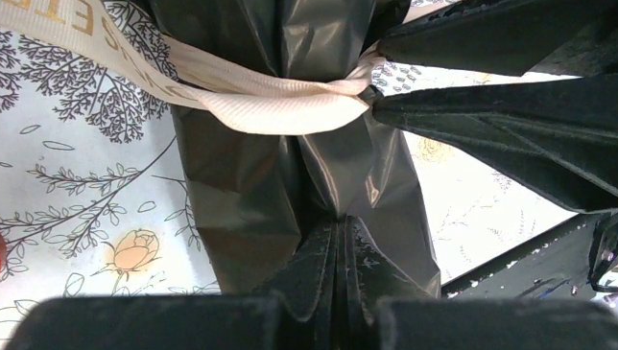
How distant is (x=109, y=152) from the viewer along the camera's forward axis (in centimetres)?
16.3

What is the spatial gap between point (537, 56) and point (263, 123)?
0.088 meters

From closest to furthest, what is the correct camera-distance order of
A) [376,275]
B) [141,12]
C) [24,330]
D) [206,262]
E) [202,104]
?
[24,330]
[376,275]
[202,104]
[141,12]
[206,262]

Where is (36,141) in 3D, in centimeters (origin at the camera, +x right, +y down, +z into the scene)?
(-9.3, -1.2, 15.1)

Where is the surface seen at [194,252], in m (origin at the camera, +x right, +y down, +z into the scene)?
(-0.051, 0.035, 0.192)

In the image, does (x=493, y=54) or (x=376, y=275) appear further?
(x=493, y=54)

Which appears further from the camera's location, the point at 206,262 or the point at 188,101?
the point at 206,262

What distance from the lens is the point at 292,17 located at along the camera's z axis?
0.332 feet

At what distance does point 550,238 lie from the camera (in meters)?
0.364

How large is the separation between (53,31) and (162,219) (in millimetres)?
82

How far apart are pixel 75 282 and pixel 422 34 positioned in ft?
0.526

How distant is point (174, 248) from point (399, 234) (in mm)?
98

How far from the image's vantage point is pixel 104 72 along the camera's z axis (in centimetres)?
15.4

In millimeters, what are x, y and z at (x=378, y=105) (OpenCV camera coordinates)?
(21, -21, 125)

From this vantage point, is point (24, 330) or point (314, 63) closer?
point (24, 330)

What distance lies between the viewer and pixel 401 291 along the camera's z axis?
79 mm

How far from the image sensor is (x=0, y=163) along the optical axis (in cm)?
14.8

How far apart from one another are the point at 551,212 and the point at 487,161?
276 mm

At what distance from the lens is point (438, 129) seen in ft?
0.398

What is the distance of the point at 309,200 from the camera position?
0.134m

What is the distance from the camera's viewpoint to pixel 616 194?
0.106m

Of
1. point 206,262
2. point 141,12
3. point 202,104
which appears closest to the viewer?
point 202,104

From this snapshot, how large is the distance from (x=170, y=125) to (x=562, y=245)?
14.81 inches
